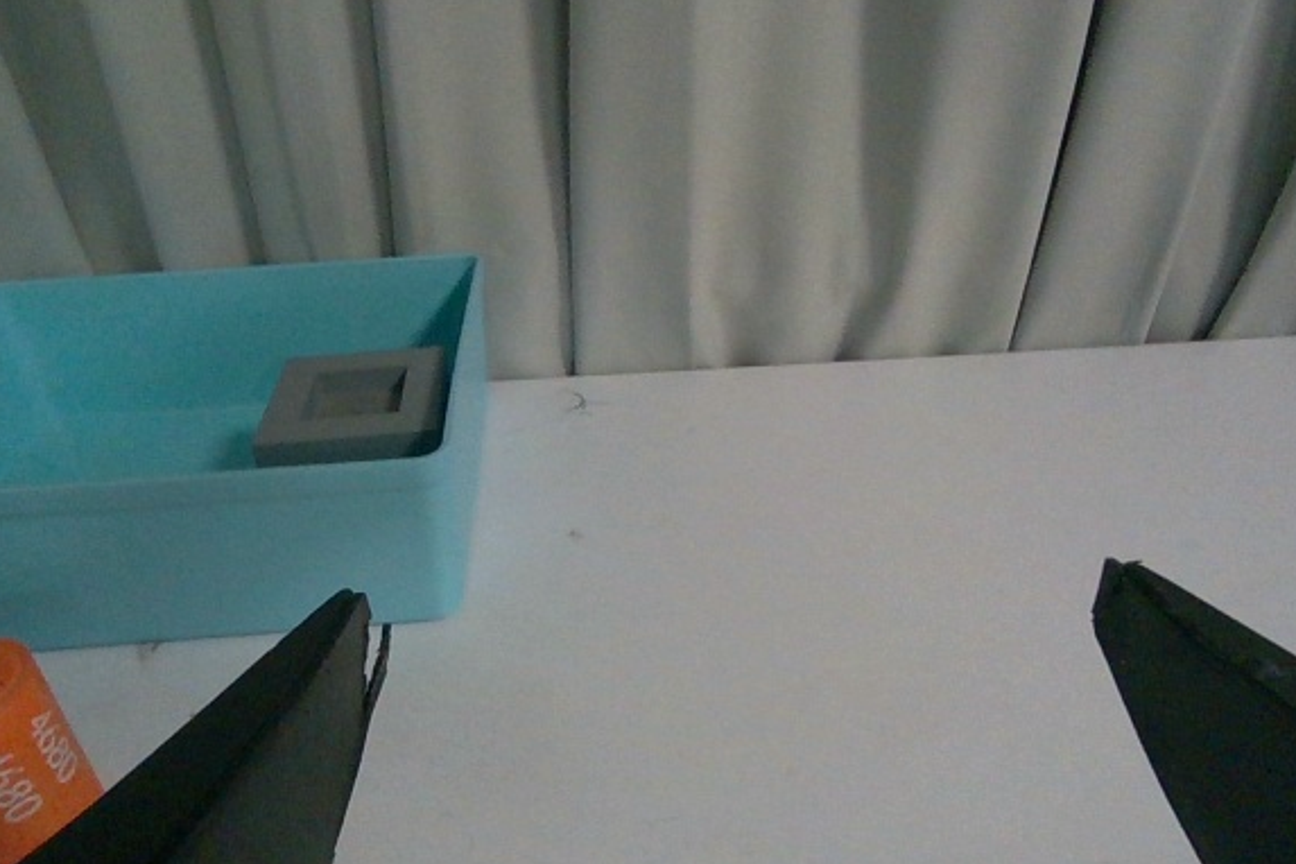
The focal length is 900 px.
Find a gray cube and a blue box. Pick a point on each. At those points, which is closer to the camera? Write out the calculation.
Gray cube: at (369, 405), depth ≈ 47.2 cm
Blue box: at (109, 428), depth ≈ 60.5 cm
Depths: 47.2 < 60.5
Closer: gray cube
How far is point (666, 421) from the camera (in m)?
0.591
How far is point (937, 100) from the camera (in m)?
0.545
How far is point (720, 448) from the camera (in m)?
0.565
